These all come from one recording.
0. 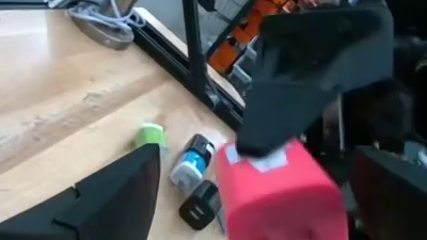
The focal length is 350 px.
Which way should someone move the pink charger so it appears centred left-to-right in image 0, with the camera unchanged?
left
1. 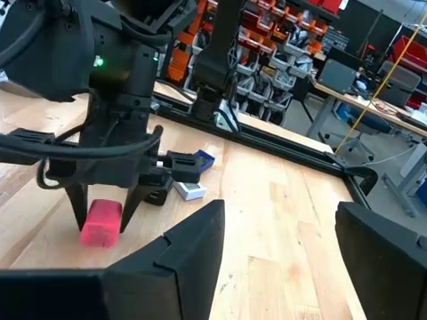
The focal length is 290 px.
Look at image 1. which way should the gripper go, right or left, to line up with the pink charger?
left
